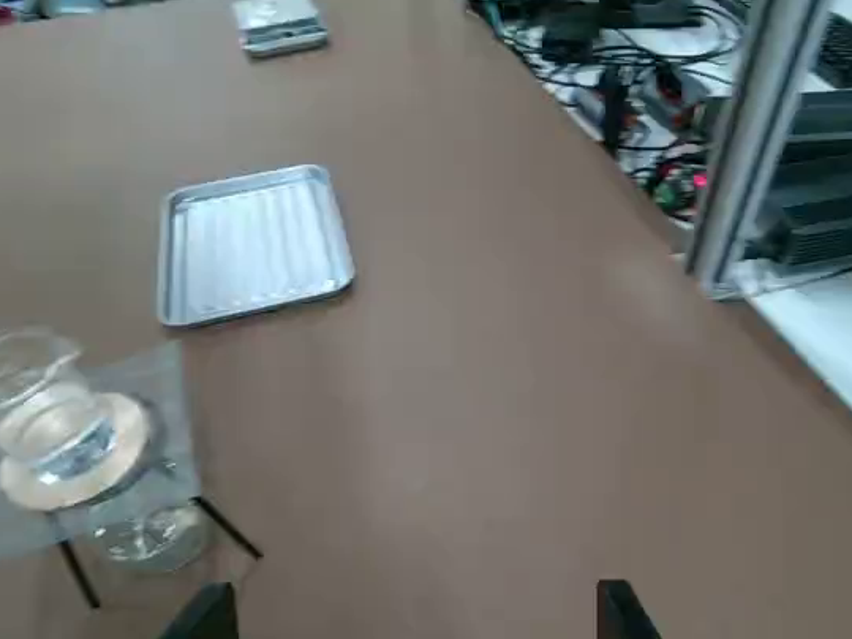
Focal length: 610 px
1. How far must I translate sideways so my jaws align with the tripod located at (79, 573)?
From here, 24.6 cm to the left.
2. How far away from the viewer does the tripod located at (79, 573) sit?
It's about 41.0 cm away.
